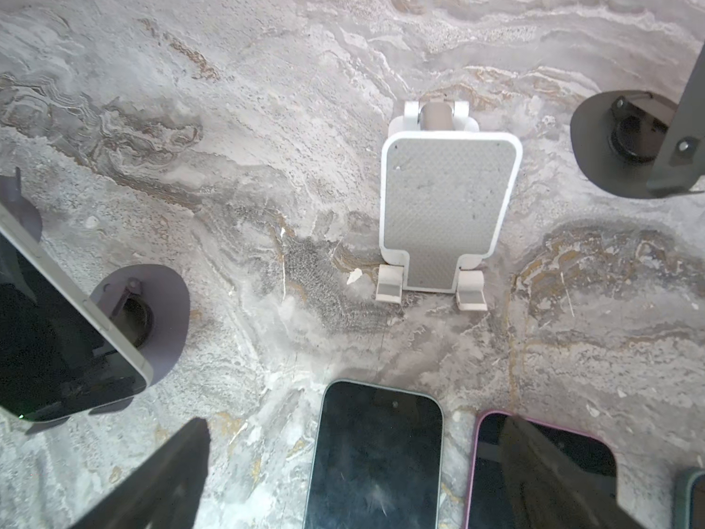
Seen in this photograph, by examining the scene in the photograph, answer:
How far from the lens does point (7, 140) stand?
28.6cm

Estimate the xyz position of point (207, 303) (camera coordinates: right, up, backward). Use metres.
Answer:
(-0.102, -0.026, -0.225)

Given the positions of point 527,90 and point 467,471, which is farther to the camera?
point 527,90

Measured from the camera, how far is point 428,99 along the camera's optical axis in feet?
0.813

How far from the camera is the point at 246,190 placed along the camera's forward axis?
0.245 m

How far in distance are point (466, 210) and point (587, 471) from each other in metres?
0.142

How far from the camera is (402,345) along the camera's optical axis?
0.669 ft

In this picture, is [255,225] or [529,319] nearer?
[529,319]

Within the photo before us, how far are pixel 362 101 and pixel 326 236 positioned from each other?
0.113m

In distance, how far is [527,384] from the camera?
0.624ft

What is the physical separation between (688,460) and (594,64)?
0.254 m

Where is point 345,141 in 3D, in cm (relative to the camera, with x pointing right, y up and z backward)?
(-0.6, 9.1, -24.6)

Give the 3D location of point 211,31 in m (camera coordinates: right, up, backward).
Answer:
(-0.134, 0.207, -0.293)

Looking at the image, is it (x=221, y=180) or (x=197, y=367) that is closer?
(x=197, y=367)

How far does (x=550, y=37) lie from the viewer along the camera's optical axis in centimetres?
25.1

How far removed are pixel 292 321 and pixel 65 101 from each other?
0.977 feet

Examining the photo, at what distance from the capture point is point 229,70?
27.8cm

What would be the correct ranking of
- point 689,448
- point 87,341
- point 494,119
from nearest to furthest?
point 87,341, point 689,448, point 494,119

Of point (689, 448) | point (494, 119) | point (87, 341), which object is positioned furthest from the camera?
point (494, 119)

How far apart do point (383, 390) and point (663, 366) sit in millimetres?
164

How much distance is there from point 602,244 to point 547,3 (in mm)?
203

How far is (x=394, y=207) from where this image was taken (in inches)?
6.70

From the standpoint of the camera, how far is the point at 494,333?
0.654 feet
